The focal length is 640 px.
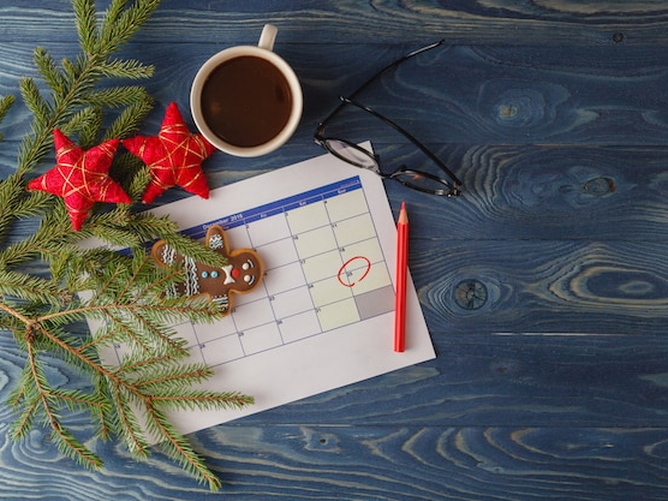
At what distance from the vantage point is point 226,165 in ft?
2.70

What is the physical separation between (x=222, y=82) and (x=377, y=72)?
0.65 feet

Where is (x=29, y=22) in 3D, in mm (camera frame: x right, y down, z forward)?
(-389, -291, 820)

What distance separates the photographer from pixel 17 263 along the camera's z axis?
2.64 ft

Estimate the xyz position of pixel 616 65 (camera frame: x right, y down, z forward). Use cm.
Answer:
(36, -24, 82)

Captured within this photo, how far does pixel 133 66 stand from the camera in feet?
2.58

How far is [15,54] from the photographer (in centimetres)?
82

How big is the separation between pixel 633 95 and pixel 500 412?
44 centimetres

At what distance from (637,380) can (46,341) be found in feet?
2.46

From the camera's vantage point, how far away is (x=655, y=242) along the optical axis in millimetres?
832

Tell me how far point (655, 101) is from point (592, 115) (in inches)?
3.2

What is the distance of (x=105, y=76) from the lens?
814 mm

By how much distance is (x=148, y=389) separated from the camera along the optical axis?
0.79 meters

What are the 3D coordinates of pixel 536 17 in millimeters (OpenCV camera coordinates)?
(257, -296, 820)

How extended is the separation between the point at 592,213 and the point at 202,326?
524 millimetres

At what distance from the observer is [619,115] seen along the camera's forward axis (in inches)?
32.5

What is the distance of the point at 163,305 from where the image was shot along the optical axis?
2.43 feet

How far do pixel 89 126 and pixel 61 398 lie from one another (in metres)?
0.33
